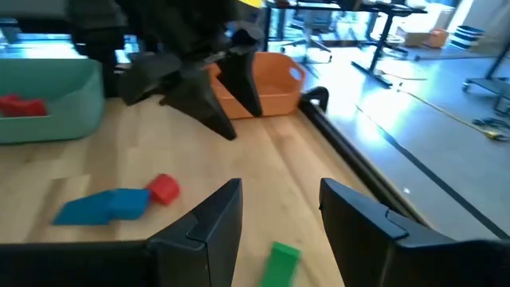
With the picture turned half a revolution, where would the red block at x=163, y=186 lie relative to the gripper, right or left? right
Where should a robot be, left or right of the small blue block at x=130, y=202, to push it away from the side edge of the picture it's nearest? left
